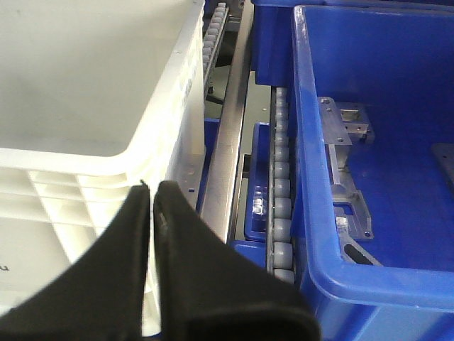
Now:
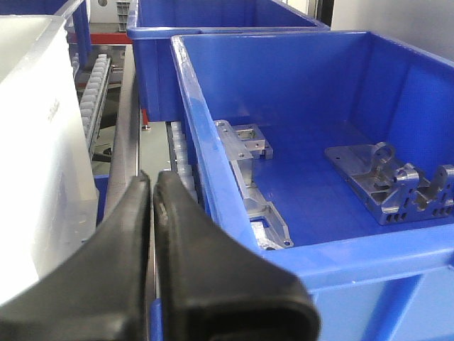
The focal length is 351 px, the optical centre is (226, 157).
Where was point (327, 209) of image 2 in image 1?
[417, 210]
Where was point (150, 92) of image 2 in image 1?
[263, 57]
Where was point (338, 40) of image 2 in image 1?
out of view
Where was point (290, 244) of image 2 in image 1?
[370, 236]
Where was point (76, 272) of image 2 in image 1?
on the gripper
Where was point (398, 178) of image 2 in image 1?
out of view
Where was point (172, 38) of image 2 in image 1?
[295, 8]
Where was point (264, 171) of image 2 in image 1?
[361, 156]
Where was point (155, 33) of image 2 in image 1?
[279, 0]
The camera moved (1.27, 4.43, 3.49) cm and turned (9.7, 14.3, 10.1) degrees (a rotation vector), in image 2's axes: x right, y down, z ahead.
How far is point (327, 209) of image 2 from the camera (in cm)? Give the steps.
Match in image 1: (417, 210)
Lens distortion: small
With the camera's turn undone = (417, 210) rotated by (-9.7, -14.3, -10.1) degrees = (330, 239)
Disparity in y = 239 - 209 = 30 px
Pixels from centre = 239 - 157 = 82 px
Depth = (focal length * move down - pixels from centre * move ahead) / disparity = (351 * 4.43 - 82 * 3.49) / 30 = (1554.93 - 286.18) / 30 = 1268.75 / 30 = 42.3 cm
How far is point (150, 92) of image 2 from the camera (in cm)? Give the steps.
Match in image 1: (263, 57)
Lens distortion: small
With the camera's turn undone = (263, 57) rotated by (-9.7, -14.3, -10.1) degrees = (163, 121)
Disparity in y = 121 - 92 = 29 px
Pixels from centre = 121 - 157 = -36 px
Depth = (focal length * move down - pixels from centre * move ahead) / disparity = (351 * 4.43 - (-36) * 3.49) / 29 = (1554.93 - (-125.64)) / 29 = 1680.57 / 29 = 58.0 cm
